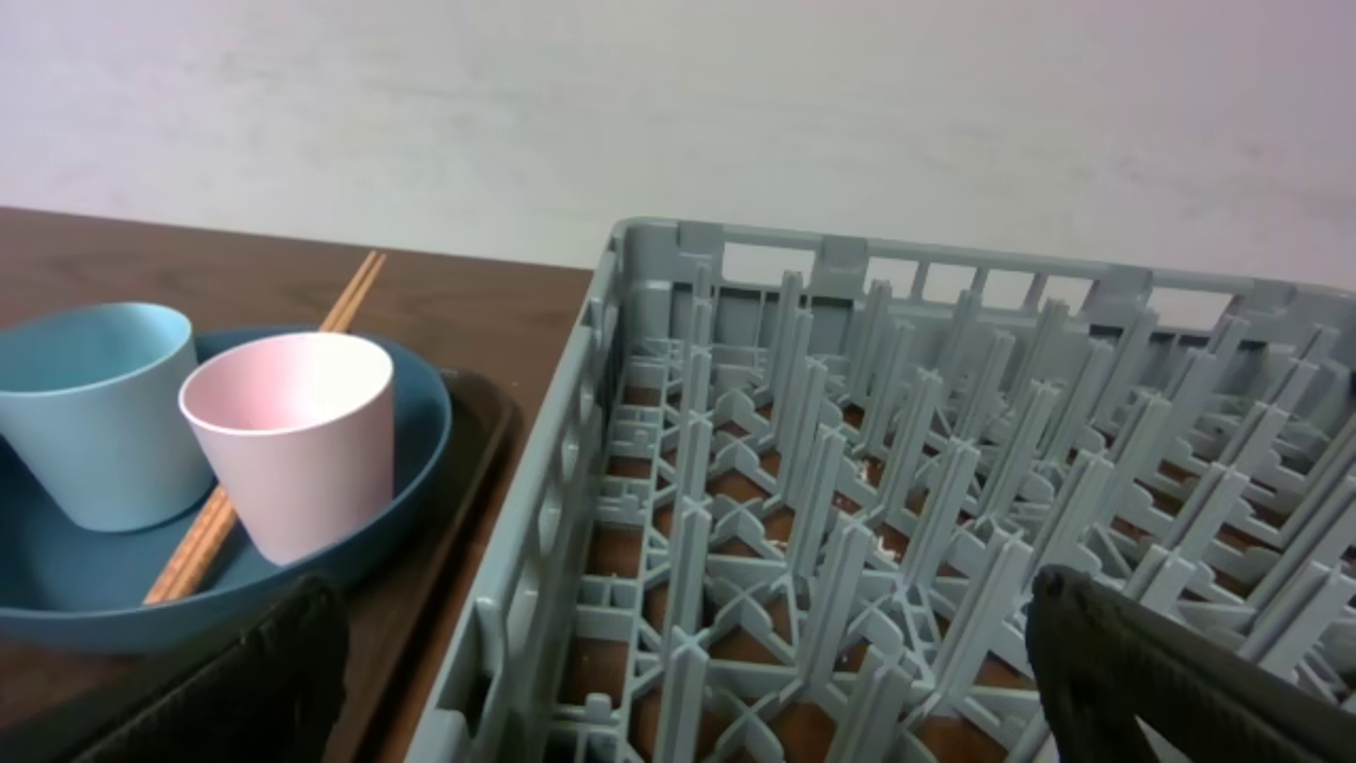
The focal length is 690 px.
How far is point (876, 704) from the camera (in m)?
0.23
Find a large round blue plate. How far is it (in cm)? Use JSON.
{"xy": [77, 573], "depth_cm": 28.6}
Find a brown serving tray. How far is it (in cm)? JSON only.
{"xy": [45, 677], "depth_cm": 25.0}
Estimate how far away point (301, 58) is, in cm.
53.6
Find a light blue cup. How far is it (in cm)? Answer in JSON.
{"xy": [96, 361], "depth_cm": 30.3}
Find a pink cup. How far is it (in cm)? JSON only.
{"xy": [284, 403], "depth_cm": 30.3}
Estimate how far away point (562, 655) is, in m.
0.26
